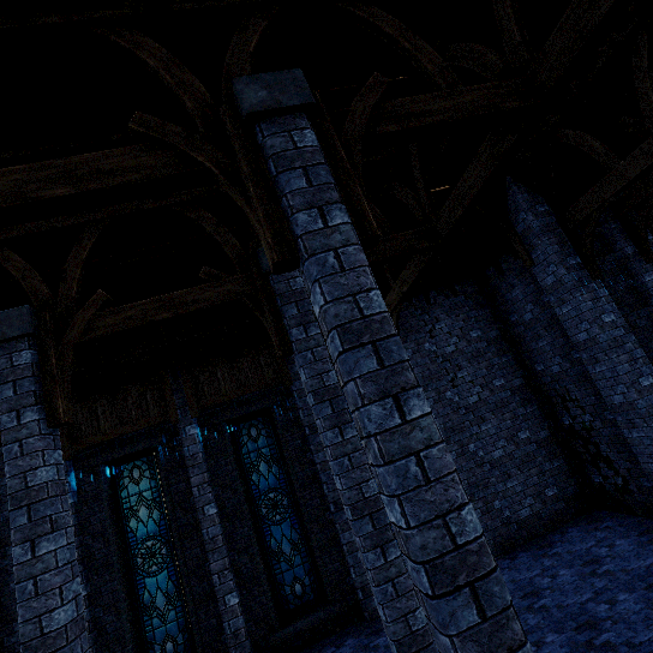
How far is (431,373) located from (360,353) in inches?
344

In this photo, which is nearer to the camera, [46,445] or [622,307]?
[46,445]

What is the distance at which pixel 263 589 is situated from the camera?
9133mm

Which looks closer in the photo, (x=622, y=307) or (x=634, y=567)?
(x=634, y=567)

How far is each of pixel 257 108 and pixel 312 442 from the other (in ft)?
27.2

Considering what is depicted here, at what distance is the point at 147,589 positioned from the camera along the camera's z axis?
9141 mm

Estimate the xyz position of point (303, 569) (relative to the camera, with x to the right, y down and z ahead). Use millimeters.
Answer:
(-556, 5945, 9561)

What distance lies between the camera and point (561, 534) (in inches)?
375

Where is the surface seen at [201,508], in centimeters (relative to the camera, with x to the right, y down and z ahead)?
(-297, 432, 932)

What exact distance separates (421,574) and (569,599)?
22.4 feet

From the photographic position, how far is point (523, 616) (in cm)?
699

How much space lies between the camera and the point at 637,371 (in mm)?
8007

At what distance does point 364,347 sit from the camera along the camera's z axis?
2818 millimetres

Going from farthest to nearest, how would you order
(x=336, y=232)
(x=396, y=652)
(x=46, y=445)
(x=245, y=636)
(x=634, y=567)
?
(x=245, y=636)
(x=634, y=567)
(x=46, y=445)
(x=396, y=652)
(x=336, y=232)

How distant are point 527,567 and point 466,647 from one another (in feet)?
26.7

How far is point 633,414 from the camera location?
8.00 metres

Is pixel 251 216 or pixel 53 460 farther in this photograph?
pixel 53 460

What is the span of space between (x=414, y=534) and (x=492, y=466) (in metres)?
9.14

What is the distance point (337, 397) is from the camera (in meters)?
5.73

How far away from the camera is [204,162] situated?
340 cm

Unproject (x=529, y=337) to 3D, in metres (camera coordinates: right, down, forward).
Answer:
(5.77, 0.31, 10.73)

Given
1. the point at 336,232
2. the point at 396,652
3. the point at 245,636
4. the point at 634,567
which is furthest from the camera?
the point at 245,636

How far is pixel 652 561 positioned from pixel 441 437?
777 centimetres
